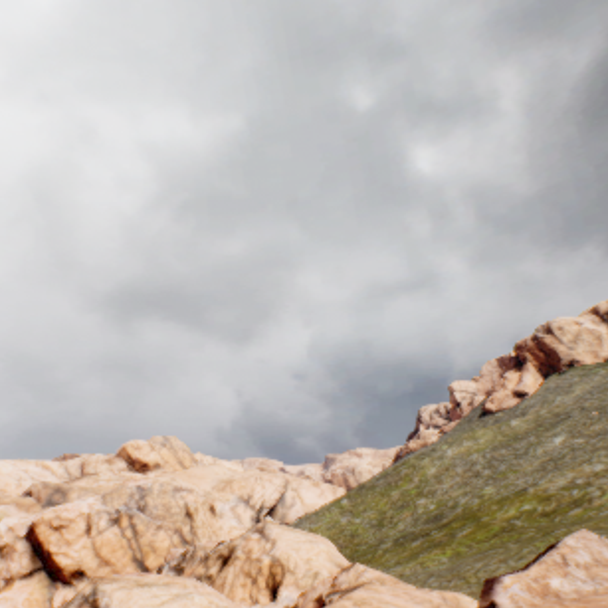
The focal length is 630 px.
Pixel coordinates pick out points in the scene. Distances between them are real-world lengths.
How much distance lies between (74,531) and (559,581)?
67.7 metres

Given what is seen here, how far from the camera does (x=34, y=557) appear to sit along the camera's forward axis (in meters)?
70.3

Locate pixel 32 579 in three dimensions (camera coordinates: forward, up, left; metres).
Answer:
(68.65, -31.78, 30.99)

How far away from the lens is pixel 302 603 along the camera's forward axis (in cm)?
2649

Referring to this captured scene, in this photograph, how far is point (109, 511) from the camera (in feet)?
241

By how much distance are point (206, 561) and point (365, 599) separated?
2113 cm

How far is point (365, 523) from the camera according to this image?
75192 mm

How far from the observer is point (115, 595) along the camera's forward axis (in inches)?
891

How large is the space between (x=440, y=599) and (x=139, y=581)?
11.7m

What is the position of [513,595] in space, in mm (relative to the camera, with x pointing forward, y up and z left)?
(13539, -6502, -4591)

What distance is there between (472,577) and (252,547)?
13.0 m

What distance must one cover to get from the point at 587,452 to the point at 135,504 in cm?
5192

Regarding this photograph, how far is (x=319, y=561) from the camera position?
35.0 meters

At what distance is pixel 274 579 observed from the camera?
33.8 metres

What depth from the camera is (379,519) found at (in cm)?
7541

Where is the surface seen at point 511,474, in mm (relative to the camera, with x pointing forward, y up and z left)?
(72052, -20163, -23759)

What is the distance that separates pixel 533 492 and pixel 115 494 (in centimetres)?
4896

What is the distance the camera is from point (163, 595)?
22.9 m
